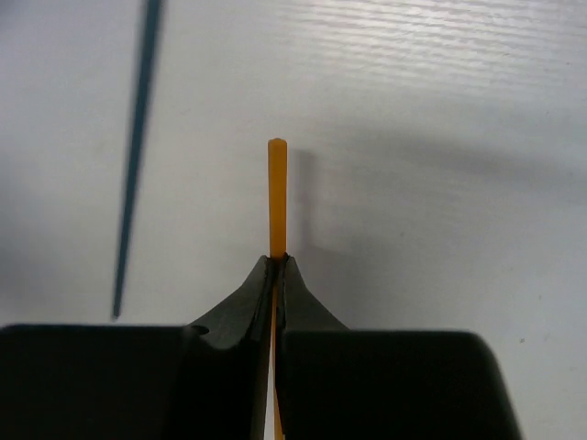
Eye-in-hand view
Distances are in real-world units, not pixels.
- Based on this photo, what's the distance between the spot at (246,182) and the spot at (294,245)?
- 39 mm
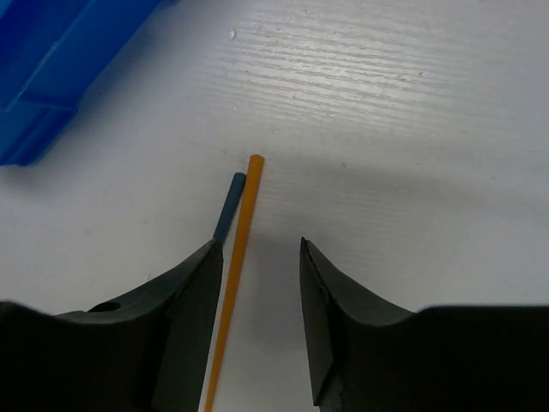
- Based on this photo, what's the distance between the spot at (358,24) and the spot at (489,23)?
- 62 mm
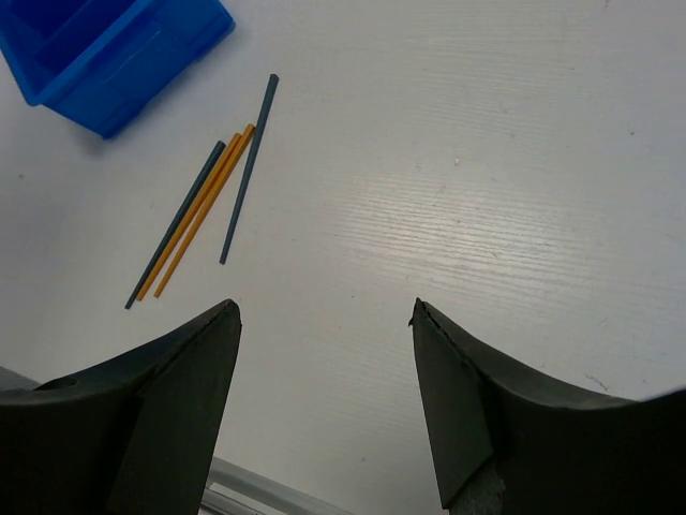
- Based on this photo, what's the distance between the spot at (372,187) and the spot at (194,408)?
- 278 mm
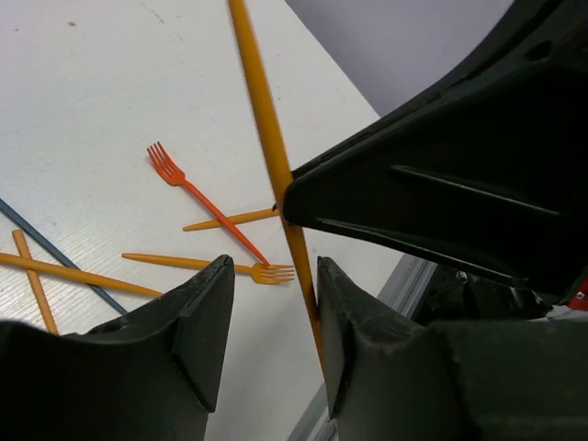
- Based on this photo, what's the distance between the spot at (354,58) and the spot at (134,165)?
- 502 mm
